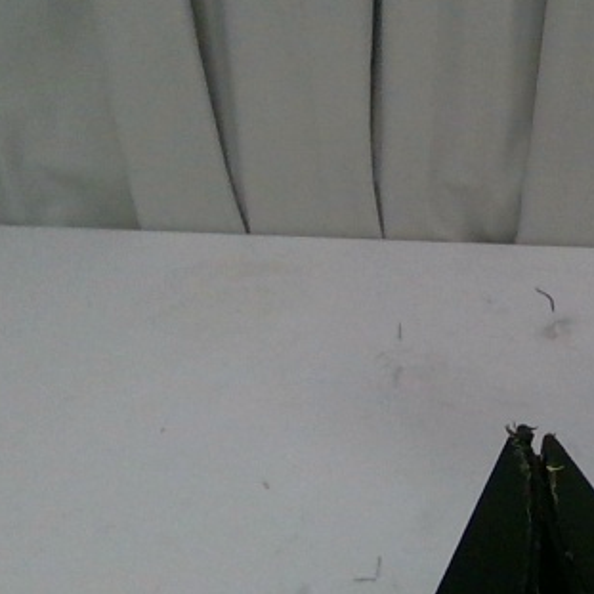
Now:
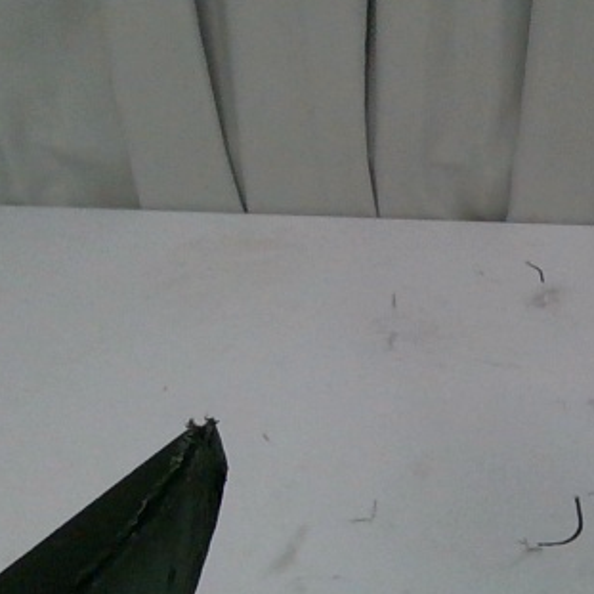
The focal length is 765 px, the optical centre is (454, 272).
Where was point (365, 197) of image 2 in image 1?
[370, 218]
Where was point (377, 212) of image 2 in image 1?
[382, 234]
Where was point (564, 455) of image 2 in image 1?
hidden
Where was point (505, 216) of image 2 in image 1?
[514, 238]
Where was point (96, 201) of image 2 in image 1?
[94, 220]
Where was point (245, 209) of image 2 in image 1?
[247, 230]
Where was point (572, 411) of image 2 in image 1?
[584, 456]
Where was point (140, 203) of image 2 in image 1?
[139, 224]
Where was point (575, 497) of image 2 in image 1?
hidden
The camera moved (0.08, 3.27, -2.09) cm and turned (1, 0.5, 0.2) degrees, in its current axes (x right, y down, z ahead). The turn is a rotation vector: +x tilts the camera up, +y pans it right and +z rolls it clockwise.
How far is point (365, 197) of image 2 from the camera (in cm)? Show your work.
Match in image 1: (370, 218)
Lens distortion: small
With the camera's turn undone = (370, 218) rotated by (-1, -0.5, -0.2) degrees = (363, 232)
Disparity in y = 232 - 197 = 35 px
Pixels from centre = 232 - 272 = -40 px
Depth = (focal length * move down - pixels from centre * move ahead) / disparity = (765 * 3.27 - (-40) * (-2.09)) / 35 = (2501.55 - 83.6) / 35 = 2417.95 / 35 = 69.1 cm
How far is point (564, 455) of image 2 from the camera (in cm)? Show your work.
Match in image 1: hidden, so can't triangulate
Estimated depth ~ 45.8 cm
